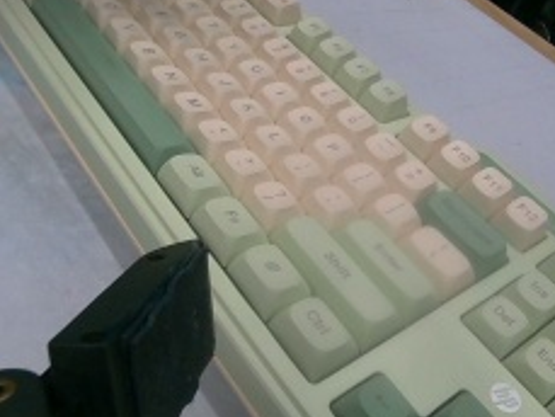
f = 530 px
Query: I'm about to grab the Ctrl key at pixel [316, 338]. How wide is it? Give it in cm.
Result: 2 cm
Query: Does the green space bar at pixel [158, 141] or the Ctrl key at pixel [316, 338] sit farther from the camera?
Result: the green space bar
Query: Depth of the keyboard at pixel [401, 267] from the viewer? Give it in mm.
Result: 176 mm
